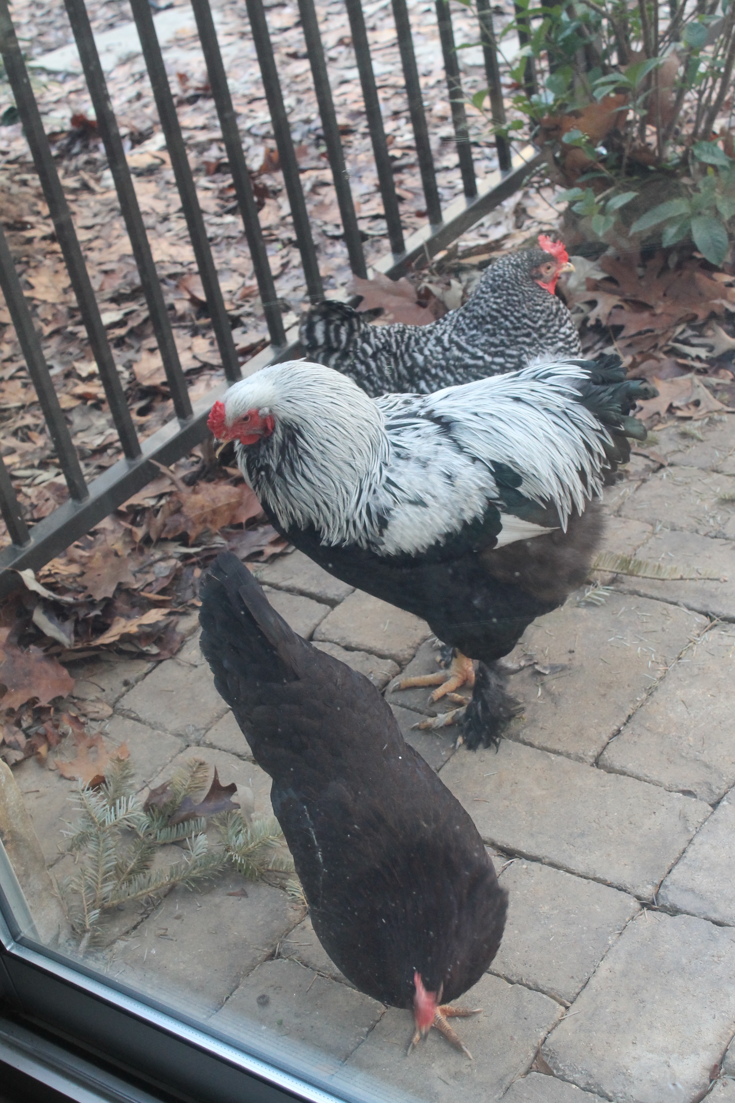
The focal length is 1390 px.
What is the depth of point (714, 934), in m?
0.996
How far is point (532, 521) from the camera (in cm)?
132.5
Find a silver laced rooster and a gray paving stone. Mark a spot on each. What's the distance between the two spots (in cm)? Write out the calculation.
Silver laced rooster: at (441, 495), depth ≈ 130.1 cm
Gray paving stone: at (575, 814), depth ≈ 114.7 cm
Offset in the image plane ≈ 28.7 cm
Depth offset = 130.1 - 114.7 = 15.4 cm
Straight-line distance = √(offset in the image plane² + depth offset²) = √(28.7² + 15.4²) = 32.6 cm
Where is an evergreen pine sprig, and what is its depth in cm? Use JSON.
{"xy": [138, 836], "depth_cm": 118.9}
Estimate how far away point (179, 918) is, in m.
1.135
